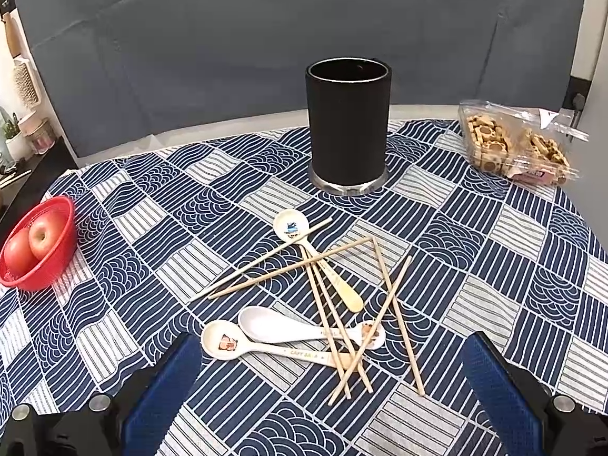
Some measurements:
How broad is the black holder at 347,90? 9.6 cm
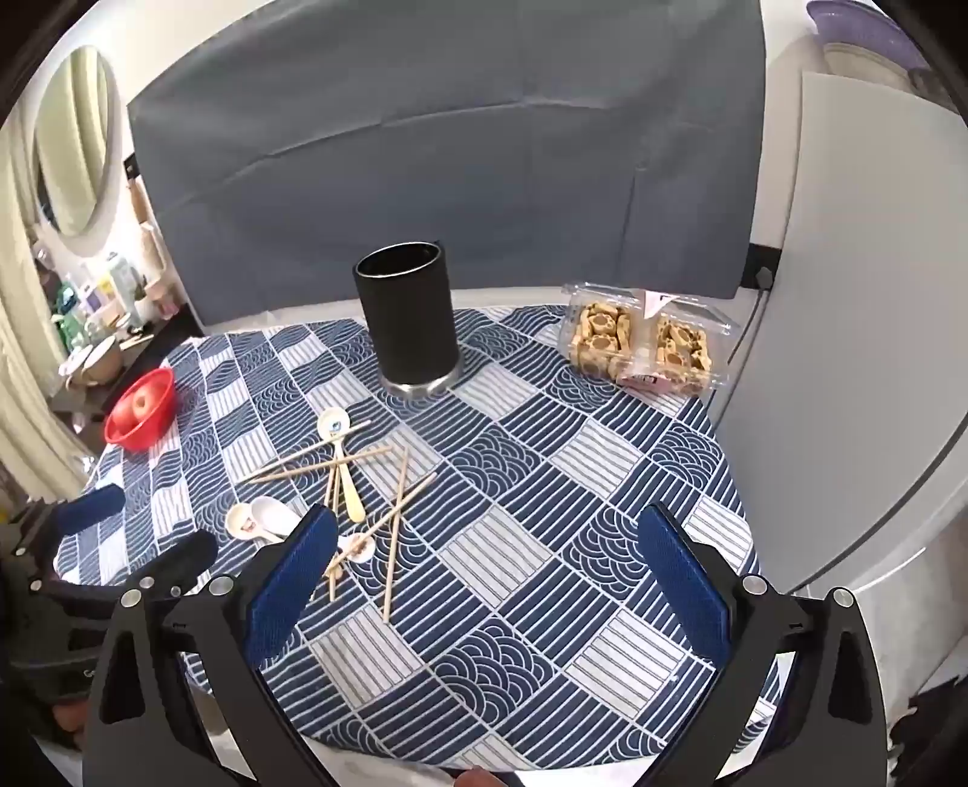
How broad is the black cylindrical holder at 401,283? 9.9 cm
